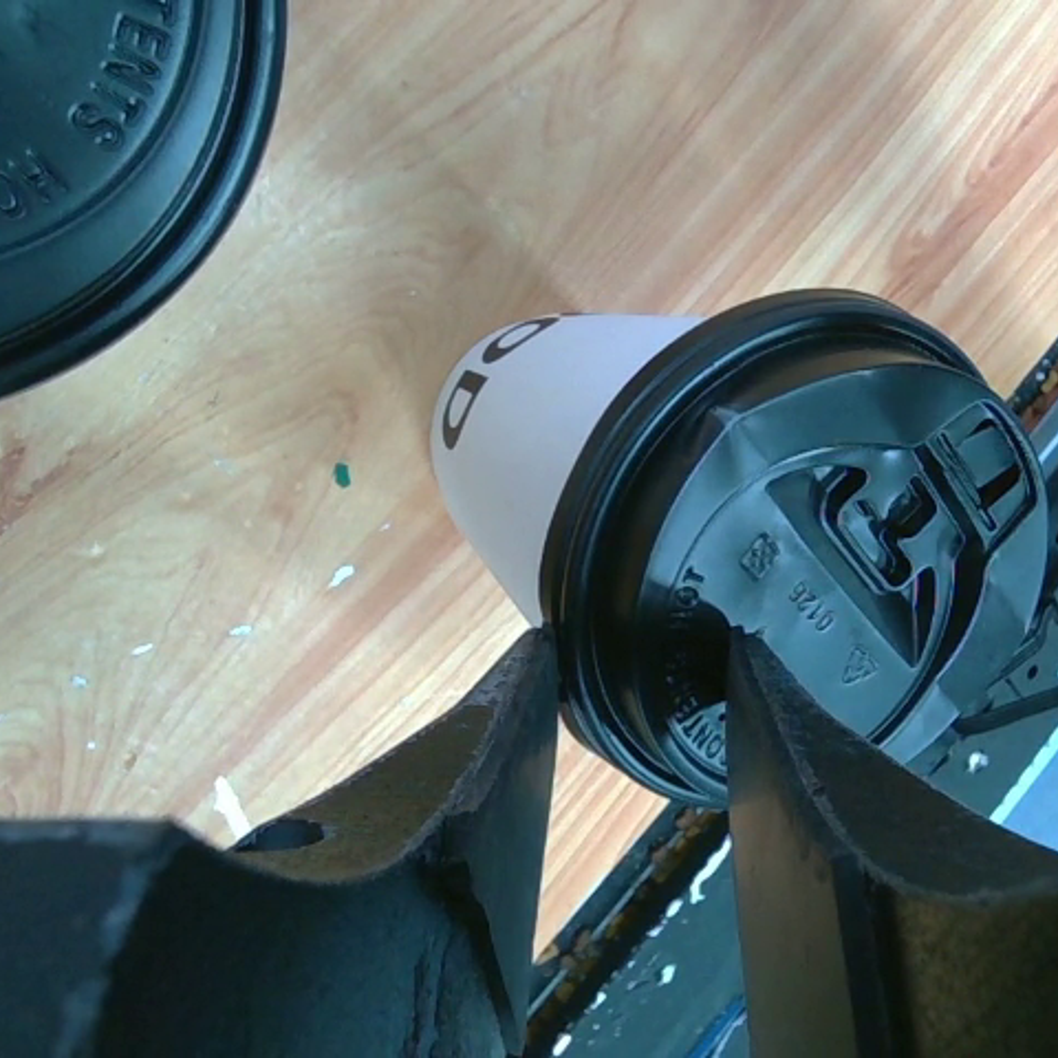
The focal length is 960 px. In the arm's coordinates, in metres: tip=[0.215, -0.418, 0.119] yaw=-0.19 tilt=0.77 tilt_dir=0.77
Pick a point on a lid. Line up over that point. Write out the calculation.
Lid: at (810, 494)
Spot straight below the gripper: (640, 650)
Gap right in the image: about 0.024 m
Gap up in the image: about 0.025 m
Image right, in the arm's axes = (cos(yaw), sin(yaw)) = (cos(-0.19), sin(-0.19)) = (0.982, -0.189)
Image up, in the arm's axes = (-sin(yaw), cos(yaw)) = (0.189, 0.982)
Move = gap right * image right + gap up * image up = 0.024 * (0.982, -0.189) + 0.025 * (0.189, 0.982) = (0.028, 0.020) m
Target = tip + move = (0.215, -0.418) + (0.028, 0.020) = (0.243, -0.398) m
Distance to move = sqrt(0.028^2 + 0.020^2) = 0.034 m
Lined up already (within 0.02 m)? 0.034 >= 0.02, so no
